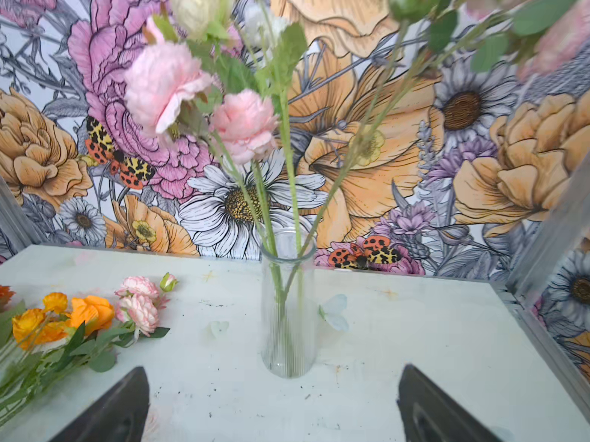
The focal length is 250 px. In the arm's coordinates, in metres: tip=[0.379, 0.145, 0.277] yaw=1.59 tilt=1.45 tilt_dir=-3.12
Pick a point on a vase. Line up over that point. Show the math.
Vase: at (288, 305)
Where the gripper would land: below the picture
Offset right in the picture ≈ 0.019 m
Offset up in the picture ≈ 0.167 m
Picture right, in the arm's axes = (cos(yaw), sin(yaw)) = (cos(1.59), sin(1.59)) = (-0.019, 1.000)
Picture up, in the arm's axes = (-sin(yaw), cos(yaw)) = (-1.000, -0.019)
Move = offset right × picture right + offset up × picture up = 0.019 × (-0.019, 1.000) + 0.167 × (-1.000, -0.019) = (-0.167, 0.016) m
Target = tip + move = (0.379, 0.145) + (-0.167, 0.016) = (0.212, 0.161) m
Distance to move = √((-0.167)² + 0.016²) = 0.168 m
Lined up already (within 0.02 m)? 0.168 ≥ 0.02, so no
